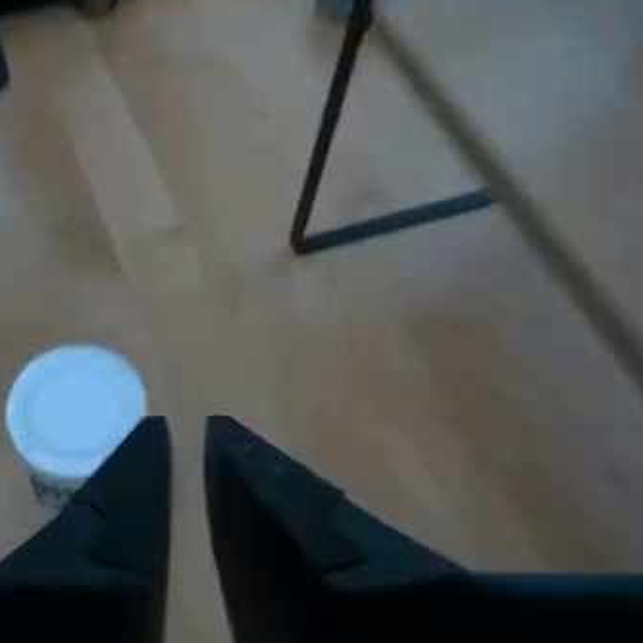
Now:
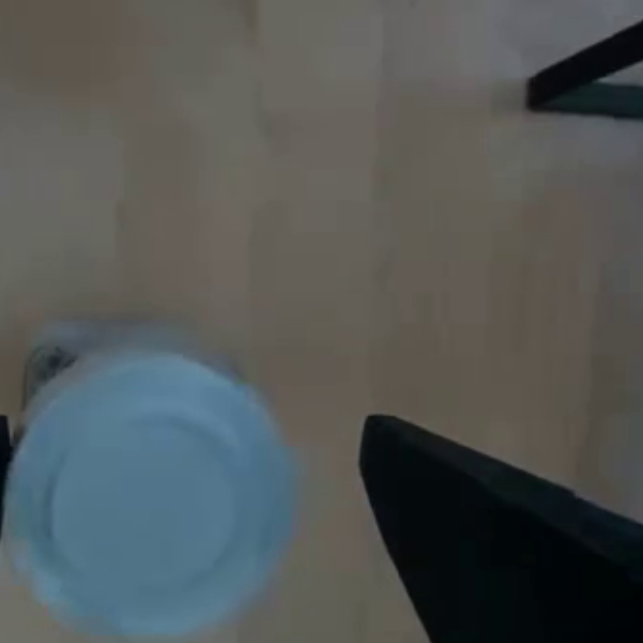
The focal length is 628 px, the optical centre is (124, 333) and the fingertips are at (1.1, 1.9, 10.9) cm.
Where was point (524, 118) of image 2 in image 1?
[298, 261]
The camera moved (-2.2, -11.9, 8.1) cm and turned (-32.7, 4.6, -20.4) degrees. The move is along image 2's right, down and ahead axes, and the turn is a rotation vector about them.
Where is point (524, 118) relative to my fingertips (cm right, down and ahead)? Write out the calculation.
Match in image 1: (298, 261)
Lens distortion: small
Corrected for the turn = (298, 261) rotated by (32.7, -4.6, 20.4) degrees = (369, -81)
Shift in y = -81 - 118 = -199 px
Pixels from centre = -81 - 333 = -414 px
Depth = (focal length · move down - pixels from centre · move ahead) / shift = (628 · (-11.9) - (-414) · 8.1) / (-199) = (-7473.2 - (-3353.4)) / (-199) = -4119.8 / (-199) = 20.7 cm
Right of the camera ≈ 13.4 cm
Down from the camera ≈ -7.2 cm
Offset = (right, down, depth) - fingertips = (13.4, -7.2, 20.7) - (1.1, 1.9, 10.9) = (12.3, -9.1, 9.8) cm
Is that point where the fingertips would close? no
